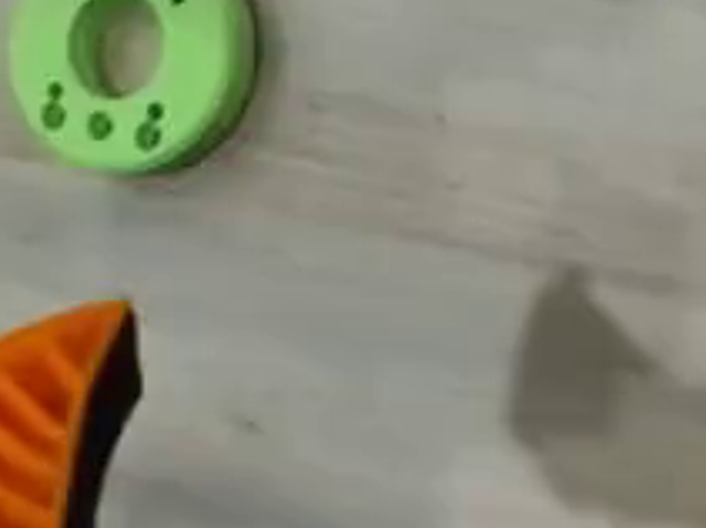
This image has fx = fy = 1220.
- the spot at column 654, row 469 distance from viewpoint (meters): 0.388
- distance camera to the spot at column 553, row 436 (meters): 0.398
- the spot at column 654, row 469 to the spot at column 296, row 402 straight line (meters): 0.125
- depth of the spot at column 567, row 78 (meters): 0.397
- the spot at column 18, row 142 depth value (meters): 0.468
